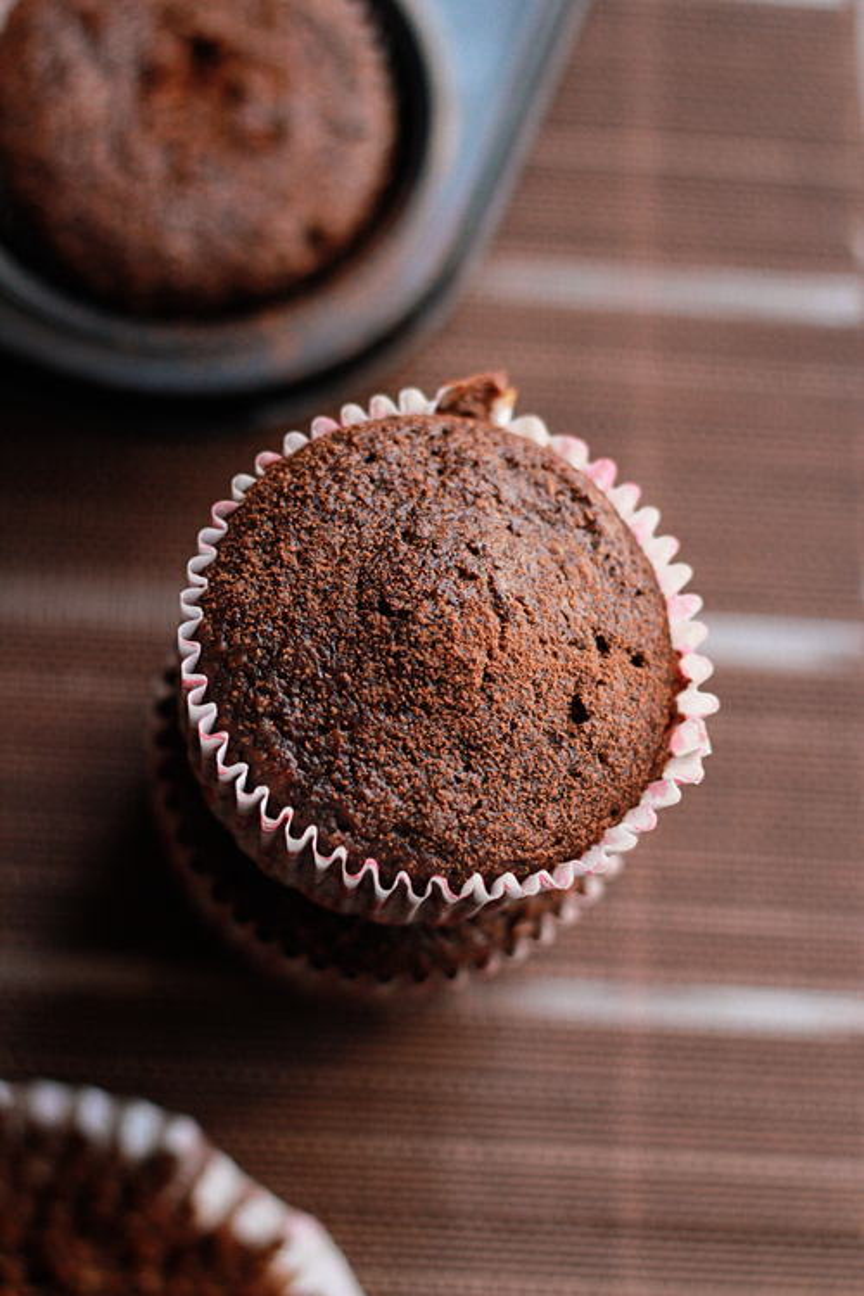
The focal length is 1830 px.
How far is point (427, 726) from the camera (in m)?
0.23
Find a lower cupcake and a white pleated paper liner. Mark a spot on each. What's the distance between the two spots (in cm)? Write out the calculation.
Lower cupcake: pixel (318, 927), depth ≈ 26.3 cm
White pleated paper liner: pixel (365, 876), depth ≈ 22.9 cm
Difference across the image ≈ 1.4 cm
Depth difference = 26.3 - 22.9 = 3.4 cm
Straight-line distance = sqrt(difference across the image^2 + depth difference^2) = sqrt(1.4^2 + 3.4^2) = 3.7 cm
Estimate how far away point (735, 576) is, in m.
0.31
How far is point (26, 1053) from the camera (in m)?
0.29
